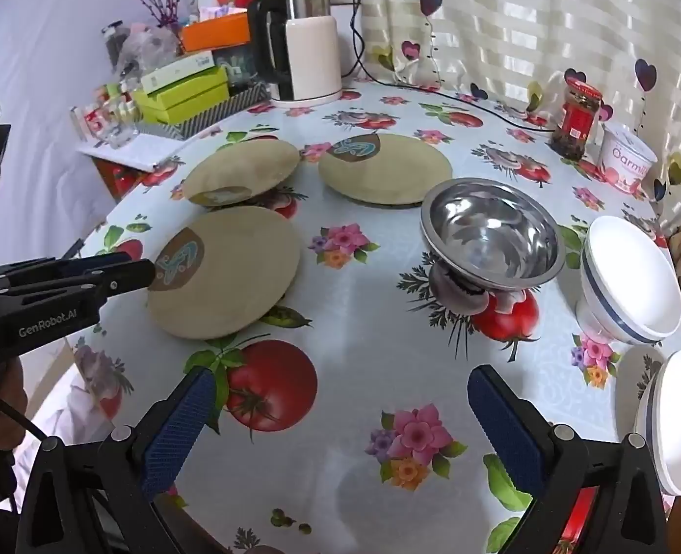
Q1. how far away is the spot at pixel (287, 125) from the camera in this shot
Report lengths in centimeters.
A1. 44.5 centimeters.

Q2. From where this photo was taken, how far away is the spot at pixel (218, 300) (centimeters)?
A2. 23.6 centimeters.

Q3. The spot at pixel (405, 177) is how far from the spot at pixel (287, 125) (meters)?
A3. 0.245 meters.

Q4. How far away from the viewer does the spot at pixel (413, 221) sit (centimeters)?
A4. 28.1 centimeters.

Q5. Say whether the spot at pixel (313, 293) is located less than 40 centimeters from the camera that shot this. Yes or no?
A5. Yes.

